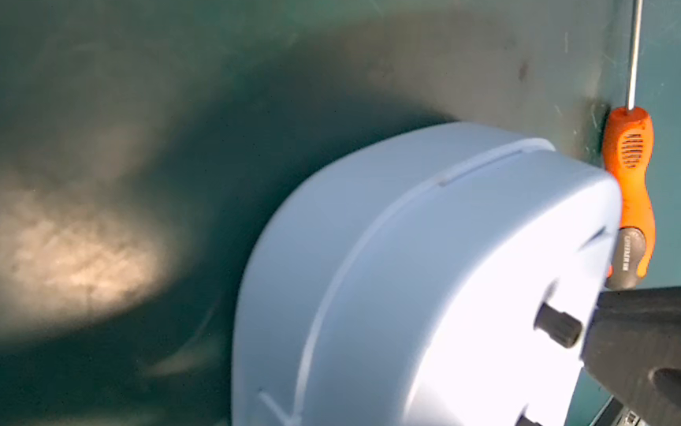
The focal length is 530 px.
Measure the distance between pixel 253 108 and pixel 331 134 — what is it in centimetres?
2.0

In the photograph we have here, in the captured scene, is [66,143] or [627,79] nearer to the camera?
[66,143]

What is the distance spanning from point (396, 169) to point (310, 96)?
0.02 meters

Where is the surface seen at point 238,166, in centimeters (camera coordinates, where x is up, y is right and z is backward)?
(0.8, -1.7, -8.9)

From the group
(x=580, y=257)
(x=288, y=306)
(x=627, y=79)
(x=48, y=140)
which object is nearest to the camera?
(x=48, y=140)

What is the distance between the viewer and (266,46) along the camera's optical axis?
84 millimetres

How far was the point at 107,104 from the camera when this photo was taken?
0.07 meters

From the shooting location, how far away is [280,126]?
9.2 centimetres

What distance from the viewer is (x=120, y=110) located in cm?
7.1

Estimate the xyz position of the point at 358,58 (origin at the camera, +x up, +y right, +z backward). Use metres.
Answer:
(0.028, 0.003, -0.099)

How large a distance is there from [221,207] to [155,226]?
0.037 feet

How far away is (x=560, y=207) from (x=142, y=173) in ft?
0.23

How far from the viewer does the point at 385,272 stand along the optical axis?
8.2cm

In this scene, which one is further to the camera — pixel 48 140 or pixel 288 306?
pixel 288 306

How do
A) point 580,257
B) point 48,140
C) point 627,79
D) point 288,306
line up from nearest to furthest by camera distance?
1. point 48,140
2. point 288,306
3. point 580,257
4. point 627,79

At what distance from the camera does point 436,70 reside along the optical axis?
0.12 metres

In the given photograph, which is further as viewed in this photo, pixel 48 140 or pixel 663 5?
pixel 663 5

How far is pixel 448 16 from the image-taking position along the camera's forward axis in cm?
11.3

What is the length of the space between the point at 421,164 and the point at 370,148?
13mm

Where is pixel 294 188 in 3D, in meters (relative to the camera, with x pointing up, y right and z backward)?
(0.005, -0.009, -0.100)

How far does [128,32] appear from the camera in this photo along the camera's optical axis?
0.223 feet

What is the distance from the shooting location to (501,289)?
0.280ft

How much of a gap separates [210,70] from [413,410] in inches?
2.15
